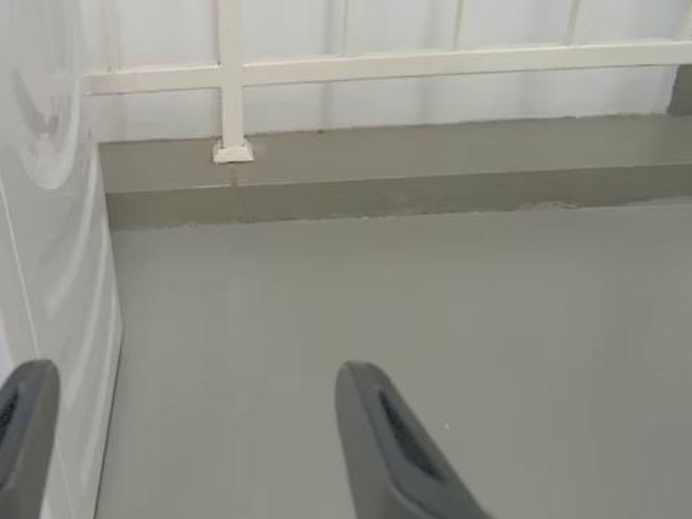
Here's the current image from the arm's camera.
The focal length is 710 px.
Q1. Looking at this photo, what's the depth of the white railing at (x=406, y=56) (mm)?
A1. It's roughly 1348 millimeters from the lens.

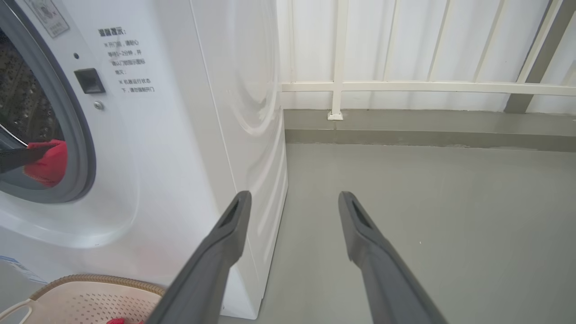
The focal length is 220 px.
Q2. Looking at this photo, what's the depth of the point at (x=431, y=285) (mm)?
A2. It's roughly 489 millimeters from the lens.

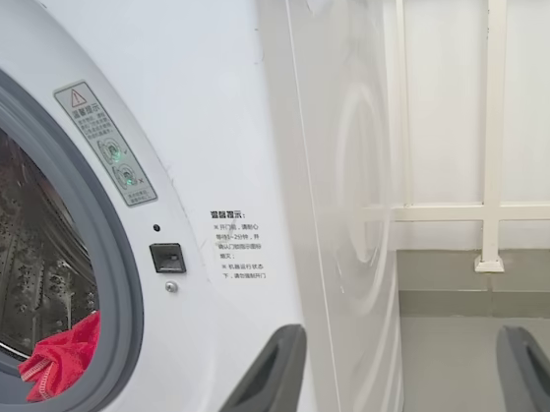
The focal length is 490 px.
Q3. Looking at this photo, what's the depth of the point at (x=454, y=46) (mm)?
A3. It's roughly 1182 millimeters from the lens.

